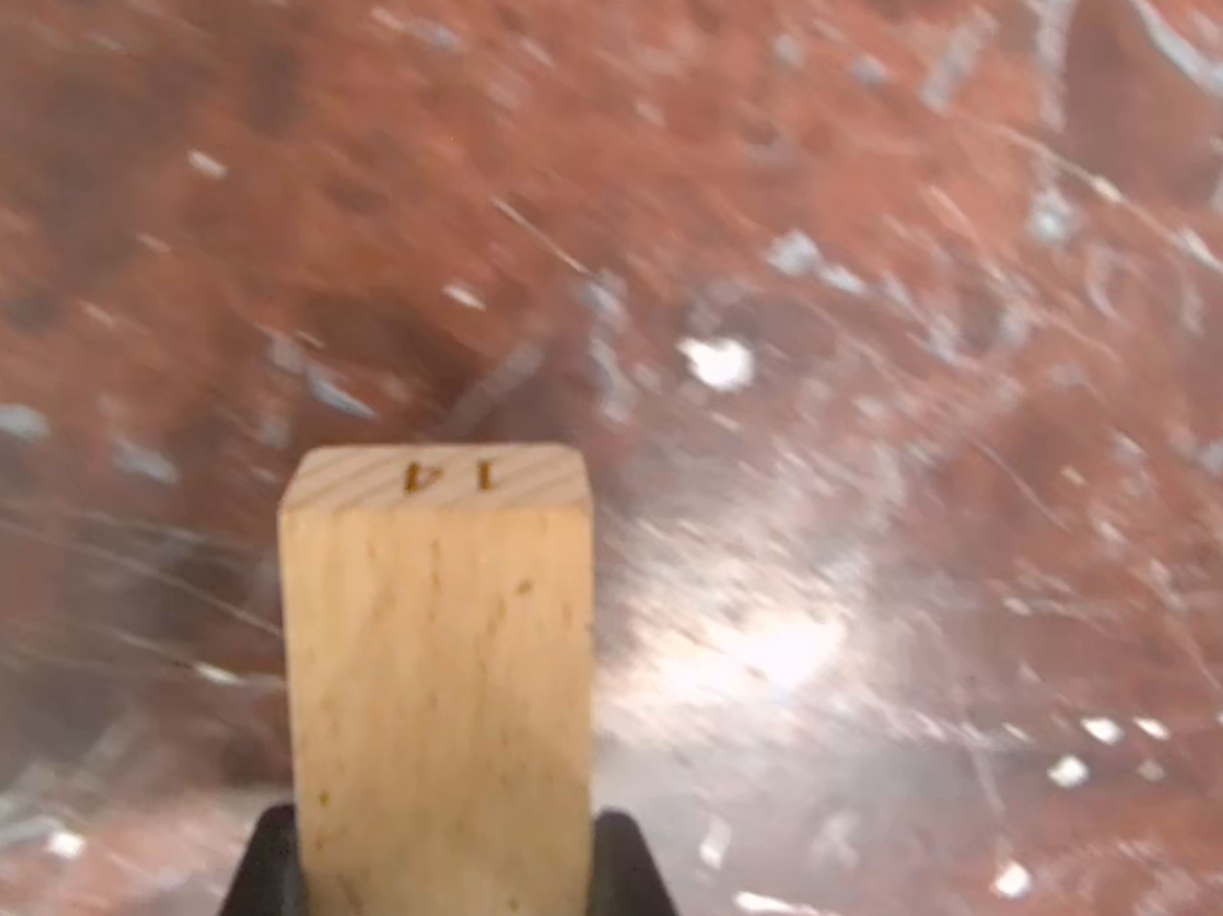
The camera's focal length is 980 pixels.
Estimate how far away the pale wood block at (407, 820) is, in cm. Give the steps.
Real size ≈ 2.4 cm
Opposite edges: (298, 820), (590, 820)
Apparent size = 590 − 298 = 292 px
Distance from the camera = focal length × real size ÷ apparent size = 980 × 2.4 ÷ 292 = 8.1 cm
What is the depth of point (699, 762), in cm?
11.2
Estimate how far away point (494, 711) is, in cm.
8.0
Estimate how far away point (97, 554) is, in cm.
10.2
